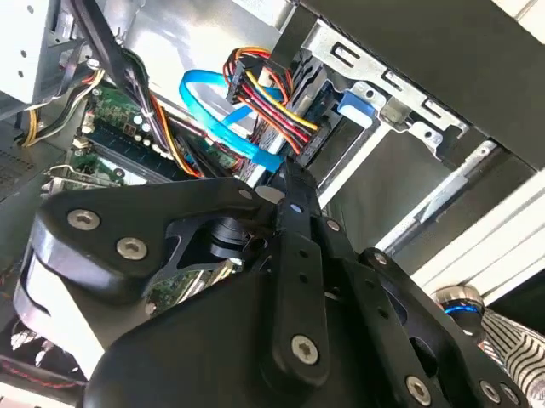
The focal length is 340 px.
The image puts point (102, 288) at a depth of 2.7in.
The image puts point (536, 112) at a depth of 5.4in.
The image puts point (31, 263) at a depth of 2.9in.
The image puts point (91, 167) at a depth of 13.7in.
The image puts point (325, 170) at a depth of 7.2in.
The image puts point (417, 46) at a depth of 5.0in.
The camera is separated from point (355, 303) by 3.5in.
